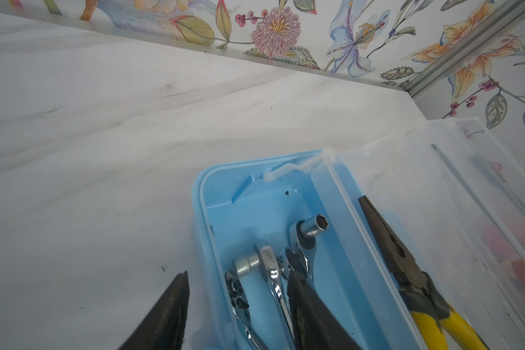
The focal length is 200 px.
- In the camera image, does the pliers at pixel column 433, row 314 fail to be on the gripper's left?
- yes
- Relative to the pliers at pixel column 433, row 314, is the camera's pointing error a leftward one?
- yes
